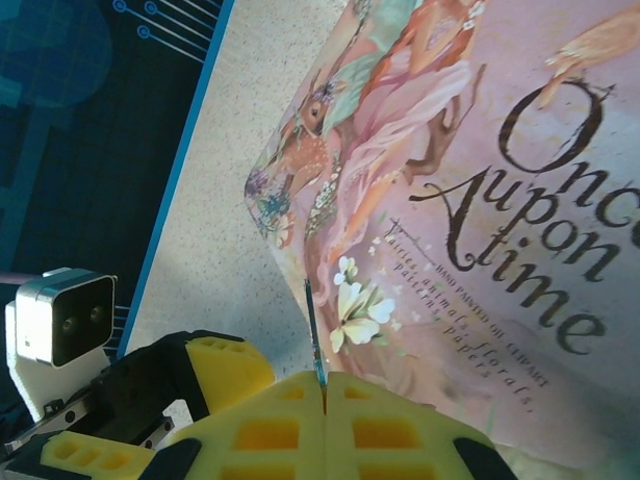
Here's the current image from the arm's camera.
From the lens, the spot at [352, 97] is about 0.182m away.
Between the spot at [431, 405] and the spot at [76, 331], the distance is 0.186m.
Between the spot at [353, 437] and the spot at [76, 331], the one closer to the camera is the spot at [353, 437].
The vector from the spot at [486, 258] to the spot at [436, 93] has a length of 0.065m.
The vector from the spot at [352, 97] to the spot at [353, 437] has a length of 0.151m.
